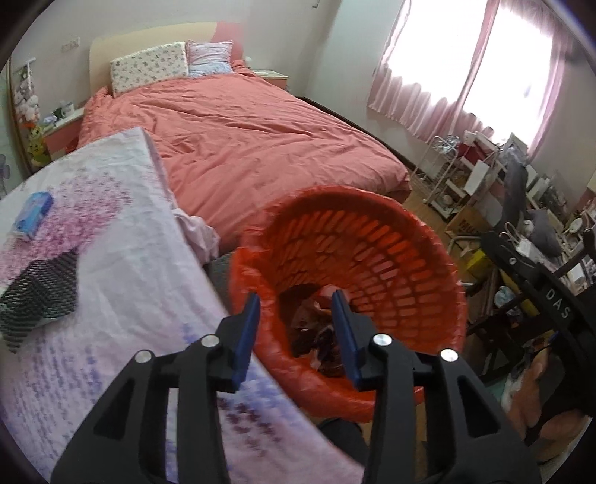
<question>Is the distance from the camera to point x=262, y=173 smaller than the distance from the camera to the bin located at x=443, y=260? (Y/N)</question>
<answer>N</answer>
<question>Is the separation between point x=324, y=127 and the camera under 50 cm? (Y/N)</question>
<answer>N</answer>
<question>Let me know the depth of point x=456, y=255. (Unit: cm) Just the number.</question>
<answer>140.2</answer>
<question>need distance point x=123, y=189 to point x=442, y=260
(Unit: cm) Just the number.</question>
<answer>40.9</answer>
